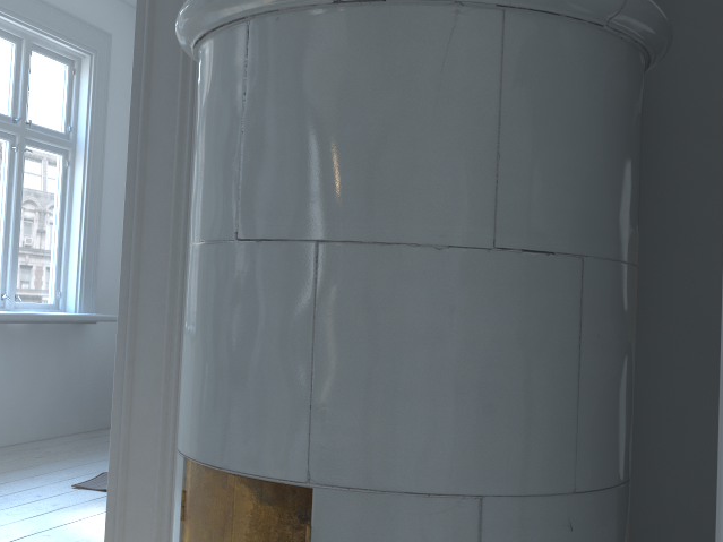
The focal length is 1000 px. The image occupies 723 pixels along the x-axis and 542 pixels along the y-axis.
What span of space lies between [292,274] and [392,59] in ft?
1.01

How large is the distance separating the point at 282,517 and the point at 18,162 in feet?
15.6

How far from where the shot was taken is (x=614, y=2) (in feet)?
4.42

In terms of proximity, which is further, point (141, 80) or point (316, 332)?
point (141, 80)

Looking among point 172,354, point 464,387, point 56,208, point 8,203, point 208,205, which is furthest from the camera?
point 56,208

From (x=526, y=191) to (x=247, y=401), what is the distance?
1.52 feet

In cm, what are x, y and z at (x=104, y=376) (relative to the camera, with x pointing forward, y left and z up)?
(646, 167, -69)

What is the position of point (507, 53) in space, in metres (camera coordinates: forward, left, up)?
(1.31, -0.19, 0.28)

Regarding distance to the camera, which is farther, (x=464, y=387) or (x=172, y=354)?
(x=172, y=354)

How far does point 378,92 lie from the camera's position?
51.0 inches

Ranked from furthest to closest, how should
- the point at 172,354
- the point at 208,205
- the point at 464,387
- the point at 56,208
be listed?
the point at 56,208 → the point at 172,354 → the point at 208,205 → the point at 464,387

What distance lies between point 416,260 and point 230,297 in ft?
0.91

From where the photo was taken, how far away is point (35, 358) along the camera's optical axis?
5.75 meters

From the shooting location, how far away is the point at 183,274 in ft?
6.60

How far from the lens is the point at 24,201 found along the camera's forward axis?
225 inches

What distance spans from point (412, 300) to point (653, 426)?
704 mm

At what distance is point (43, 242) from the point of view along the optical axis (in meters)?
5.91

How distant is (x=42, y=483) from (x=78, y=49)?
2.76 m

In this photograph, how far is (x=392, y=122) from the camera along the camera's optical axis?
1.29m

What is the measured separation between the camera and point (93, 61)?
20.0ft

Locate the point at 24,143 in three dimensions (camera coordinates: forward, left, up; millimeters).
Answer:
(5617, 1928, 731)

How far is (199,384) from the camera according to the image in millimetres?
1437

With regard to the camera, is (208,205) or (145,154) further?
(145,154)
